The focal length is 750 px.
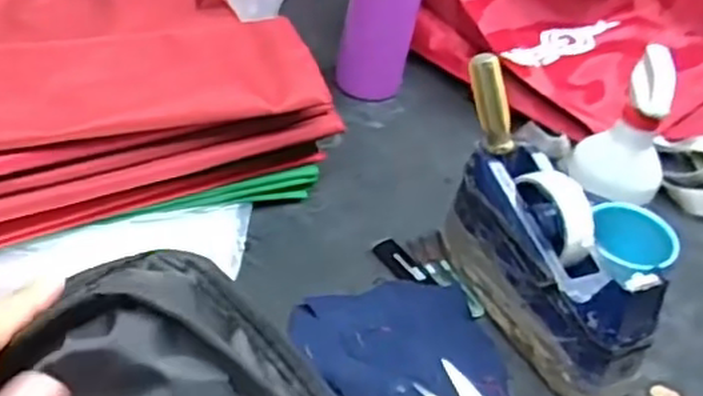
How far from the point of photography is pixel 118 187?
2.058 ft

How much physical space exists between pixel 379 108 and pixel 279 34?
21.3 cm

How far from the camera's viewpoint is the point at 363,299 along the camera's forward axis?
0.643m

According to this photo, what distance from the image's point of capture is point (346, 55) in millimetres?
868

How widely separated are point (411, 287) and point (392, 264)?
0.037 metres

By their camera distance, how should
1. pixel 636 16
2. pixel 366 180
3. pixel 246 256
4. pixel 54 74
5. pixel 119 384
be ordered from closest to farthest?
1. pixel 119 384
2. pixel 54 74
3. pixel 246 256
4. pixel 366 180
5. pixel 636 16

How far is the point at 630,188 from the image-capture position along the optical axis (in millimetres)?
700

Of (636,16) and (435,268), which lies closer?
(435,268)

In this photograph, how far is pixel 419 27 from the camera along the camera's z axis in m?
0.947

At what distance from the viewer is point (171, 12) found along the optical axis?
2.580ft

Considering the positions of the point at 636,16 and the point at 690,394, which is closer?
the point at 690,394

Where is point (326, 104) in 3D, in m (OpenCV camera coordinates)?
(-0.024, -0.084, 0.673)

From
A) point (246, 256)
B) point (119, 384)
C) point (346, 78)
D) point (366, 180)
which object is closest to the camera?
point (119, 384)

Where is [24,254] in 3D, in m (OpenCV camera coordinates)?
(-0.274, 0.047, 0.609)

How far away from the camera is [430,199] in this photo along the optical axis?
0.760 metres

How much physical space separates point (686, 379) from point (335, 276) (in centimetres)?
29.6

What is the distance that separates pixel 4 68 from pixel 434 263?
0.409 metres

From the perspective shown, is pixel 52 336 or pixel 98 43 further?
pixel 98 43

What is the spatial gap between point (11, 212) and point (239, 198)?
20.4 cm

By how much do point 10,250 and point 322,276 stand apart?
0.269m

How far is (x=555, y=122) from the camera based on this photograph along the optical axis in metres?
0.843

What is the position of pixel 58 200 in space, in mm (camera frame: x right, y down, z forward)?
(-243, 2, 603)

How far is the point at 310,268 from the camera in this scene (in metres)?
0.680
